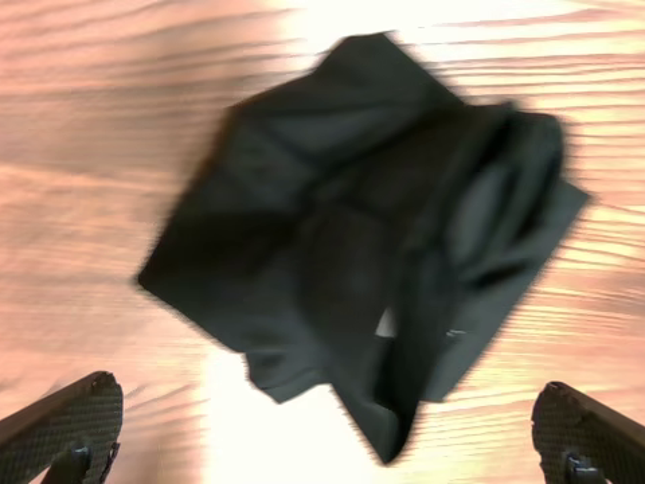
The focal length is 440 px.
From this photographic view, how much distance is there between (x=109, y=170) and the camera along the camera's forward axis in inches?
10.57

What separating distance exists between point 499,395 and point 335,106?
0.28 m

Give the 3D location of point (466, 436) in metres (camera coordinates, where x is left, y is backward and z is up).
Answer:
(-0.130, -0.387, -0.174)

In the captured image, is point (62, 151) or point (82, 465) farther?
point (62, 151)

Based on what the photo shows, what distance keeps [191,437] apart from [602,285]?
352 millimetres

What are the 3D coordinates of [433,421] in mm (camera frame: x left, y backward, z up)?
(-96, -376, -156)

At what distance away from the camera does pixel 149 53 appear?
0.808ft

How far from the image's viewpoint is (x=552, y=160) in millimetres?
243

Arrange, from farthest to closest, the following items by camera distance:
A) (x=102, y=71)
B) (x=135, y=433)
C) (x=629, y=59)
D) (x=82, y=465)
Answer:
(x=135, y=433)
(x=629, y=59)
(x=102, y=71)
(x=82, y=465)

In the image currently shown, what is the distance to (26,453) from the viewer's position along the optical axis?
0.07m

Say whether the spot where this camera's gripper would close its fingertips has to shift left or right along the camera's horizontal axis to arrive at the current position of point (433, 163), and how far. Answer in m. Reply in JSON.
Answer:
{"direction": "right", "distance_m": 0.061}

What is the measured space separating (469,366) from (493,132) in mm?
180

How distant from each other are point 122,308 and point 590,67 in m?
0.35

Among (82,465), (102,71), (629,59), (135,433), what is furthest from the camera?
(135,433)

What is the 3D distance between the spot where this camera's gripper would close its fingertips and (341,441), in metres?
0.31

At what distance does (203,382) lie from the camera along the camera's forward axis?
33.6 cm

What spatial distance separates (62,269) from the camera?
0.29 metres

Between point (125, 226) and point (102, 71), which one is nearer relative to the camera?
point (102, 71)

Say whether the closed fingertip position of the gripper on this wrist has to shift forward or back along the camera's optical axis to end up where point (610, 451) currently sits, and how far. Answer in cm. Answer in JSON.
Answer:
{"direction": "back", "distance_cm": 2.6}

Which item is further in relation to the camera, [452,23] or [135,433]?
[135,433]

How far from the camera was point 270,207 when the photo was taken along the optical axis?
0.28m

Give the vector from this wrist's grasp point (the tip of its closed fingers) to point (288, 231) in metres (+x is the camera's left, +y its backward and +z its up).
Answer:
(0.023, -0.186, 0.040)

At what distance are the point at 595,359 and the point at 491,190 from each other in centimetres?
22.7

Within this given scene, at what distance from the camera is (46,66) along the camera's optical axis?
0.24m

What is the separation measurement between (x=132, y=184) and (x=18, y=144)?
66mm

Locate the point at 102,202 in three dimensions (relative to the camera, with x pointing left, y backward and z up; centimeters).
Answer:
(13.8, -27.6, 2.5)

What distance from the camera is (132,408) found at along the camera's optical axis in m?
0.34
